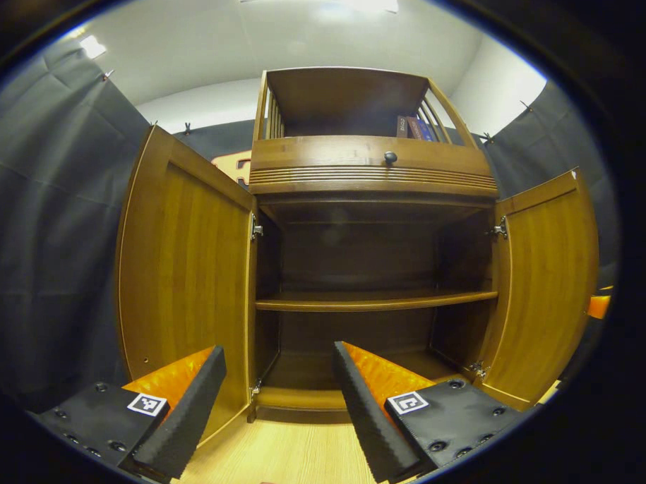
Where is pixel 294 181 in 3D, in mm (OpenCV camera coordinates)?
(-52, -134, 425)

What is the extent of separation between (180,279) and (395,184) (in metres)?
0.41

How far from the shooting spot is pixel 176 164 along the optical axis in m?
0.19

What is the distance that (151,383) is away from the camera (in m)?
0.07

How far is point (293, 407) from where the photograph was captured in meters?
0.37

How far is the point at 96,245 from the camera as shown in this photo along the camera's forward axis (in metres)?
0.51

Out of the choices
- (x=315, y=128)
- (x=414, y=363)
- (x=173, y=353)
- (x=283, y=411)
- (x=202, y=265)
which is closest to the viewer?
(x=173, y=353)

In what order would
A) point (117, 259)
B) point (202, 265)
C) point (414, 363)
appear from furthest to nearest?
point (414, 363) > point (202, 265) > point (117, 259)

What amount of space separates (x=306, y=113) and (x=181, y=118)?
1.49 metres

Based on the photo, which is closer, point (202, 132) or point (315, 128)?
point (315, 128)

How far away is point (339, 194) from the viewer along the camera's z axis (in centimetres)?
43.1

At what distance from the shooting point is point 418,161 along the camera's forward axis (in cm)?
44.3

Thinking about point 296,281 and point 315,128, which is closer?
point 296,281

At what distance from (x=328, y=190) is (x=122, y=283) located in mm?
374

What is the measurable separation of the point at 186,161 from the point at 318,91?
0.74 metres

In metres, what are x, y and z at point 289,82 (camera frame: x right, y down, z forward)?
(-0.081, -0.662, 0.623)

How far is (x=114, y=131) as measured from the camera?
529mm

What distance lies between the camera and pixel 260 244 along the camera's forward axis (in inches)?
17.94

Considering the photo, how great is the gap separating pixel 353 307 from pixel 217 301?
0.23 metres

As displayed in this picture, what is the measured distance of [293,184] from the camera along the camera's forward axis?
0.42m

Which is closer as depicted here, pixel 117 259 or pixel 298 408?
pixel 117 259

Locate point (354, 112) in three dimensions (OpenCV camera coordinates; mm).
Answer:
(165, -612, 805)

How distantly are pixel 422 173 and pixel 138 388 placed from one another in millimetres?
544
